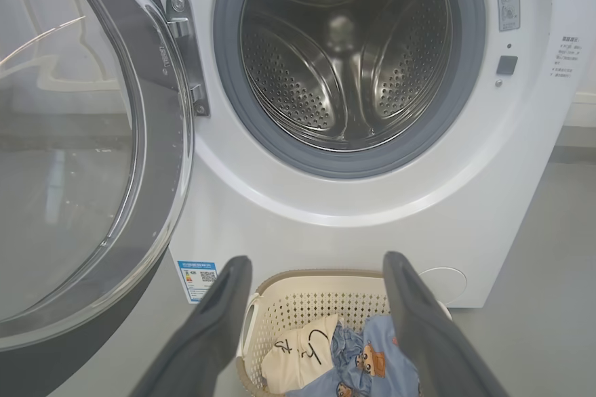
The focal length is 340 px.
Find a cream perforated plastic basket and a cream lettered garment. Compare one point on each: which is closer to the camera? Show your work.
Cream perforated plastic basket: at (298, 297), depth: about 57.5 cm
Cream lettered garment: at (298, 359), depth: about 48.6 cm
Comparison: 48.6 < 57.5
Answer: cream lettered garment
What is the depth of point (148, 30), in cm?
31.0
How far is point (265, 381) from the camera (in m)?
0.474
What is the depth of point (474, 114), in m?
0.448
